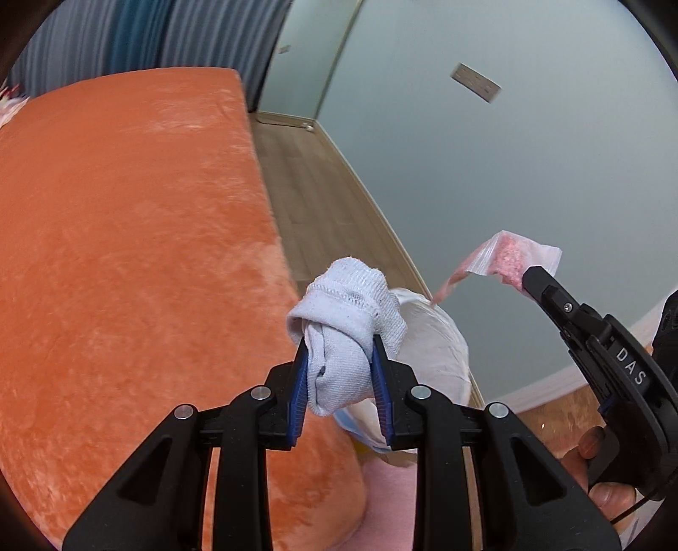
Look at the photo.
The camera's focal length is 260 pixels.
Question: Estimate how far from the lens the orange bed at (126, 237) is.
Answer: 314 millimetres

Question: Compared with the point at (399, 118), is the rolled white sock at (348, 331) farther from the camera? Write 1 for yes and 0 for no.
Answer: 0

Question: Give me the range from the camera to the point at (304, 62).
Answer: 1465 millimetres

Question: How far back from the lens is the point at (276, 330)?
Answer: 342 millimetres

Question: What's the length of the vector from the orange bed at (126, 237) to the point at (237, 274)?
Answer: 207 millimetres

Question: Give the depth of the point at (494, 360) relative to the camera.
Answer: 903 millimetres

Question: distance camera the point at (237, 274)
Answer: 366 millimetres

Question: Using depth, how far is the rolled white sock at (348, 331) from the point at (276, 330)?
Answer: 257 millimetres

